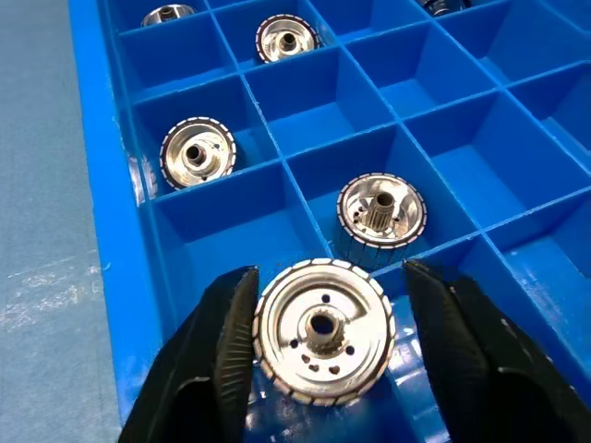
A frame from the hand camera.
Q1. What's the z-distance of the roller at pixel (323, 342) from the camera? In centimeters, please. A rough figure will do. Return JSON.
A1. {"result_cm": 10}

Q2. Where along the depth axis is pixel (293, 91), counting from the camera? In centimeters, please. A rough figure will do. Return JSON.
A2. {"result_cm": 19}

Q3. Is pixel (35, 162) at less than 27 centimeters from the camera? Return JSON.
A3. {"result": true}

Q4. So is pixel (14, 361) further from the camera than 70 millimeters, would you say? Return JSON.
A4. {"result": true}

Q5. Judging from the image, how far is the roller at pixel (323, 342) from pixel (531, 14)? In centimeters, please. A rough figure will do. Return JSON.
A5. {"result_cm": 21}

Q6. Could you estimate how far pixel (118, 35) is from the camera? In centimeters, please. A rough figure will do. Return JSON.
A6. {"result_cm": 19}

